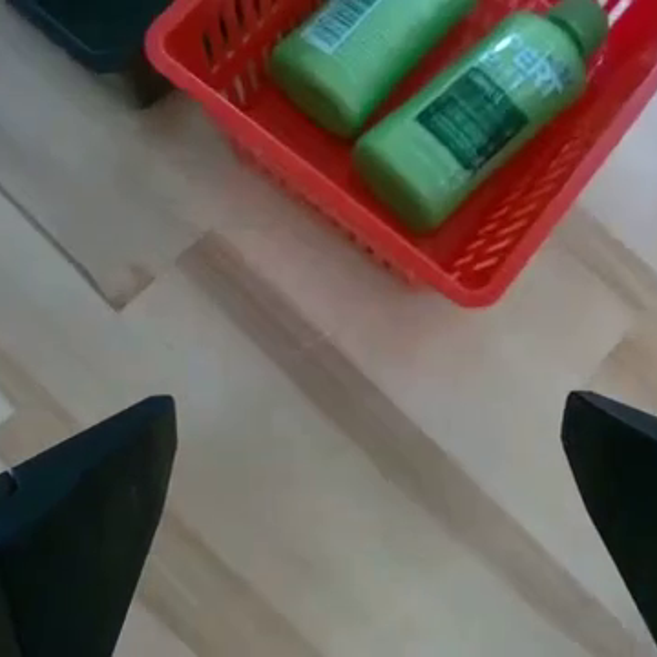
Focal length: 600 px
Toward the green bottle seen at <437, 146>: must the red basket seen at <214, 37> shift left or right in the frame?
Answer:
right
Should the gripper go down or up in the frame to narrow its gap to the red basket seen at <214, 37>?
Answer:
up
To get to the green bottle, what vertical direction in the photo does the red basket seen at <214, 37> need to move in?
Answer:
down
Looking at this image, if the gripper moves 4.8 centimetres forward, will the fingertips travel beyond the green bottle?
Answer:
nope
